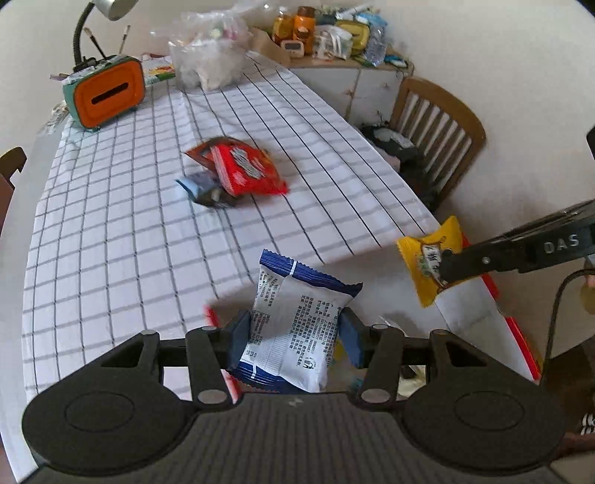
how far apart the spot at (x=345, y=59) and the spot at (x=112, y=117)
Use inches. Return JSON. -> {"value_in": 31.2}
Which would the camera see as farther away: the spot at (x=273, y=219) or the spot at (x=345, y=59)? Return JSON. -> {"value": "spot at (x=345, y=59)"}
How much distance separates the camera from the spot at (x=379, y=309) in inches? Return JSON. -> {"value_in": 12.8}
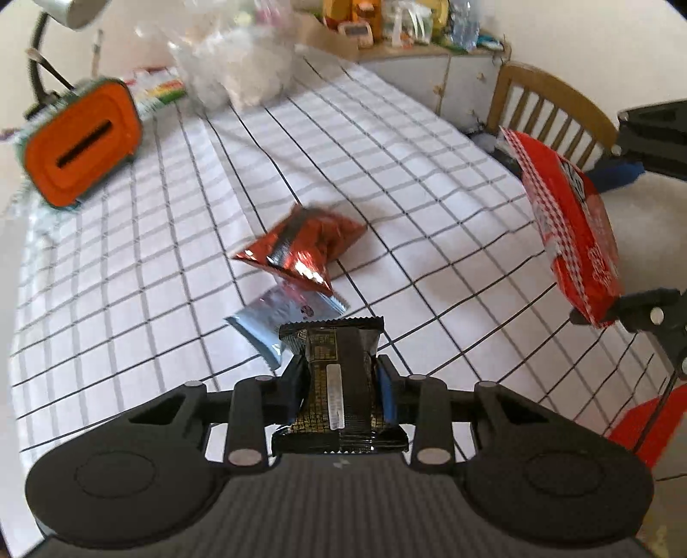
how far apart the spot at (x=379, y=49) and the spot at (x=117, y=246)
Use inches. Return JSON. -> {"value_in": 26.0}
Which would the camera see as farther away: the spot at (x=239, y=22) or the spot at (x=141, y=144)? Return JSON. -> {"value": "spot at (x=141, y=144)"}
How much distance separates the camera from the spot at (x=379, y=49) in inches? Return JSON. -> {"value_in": 22.8}
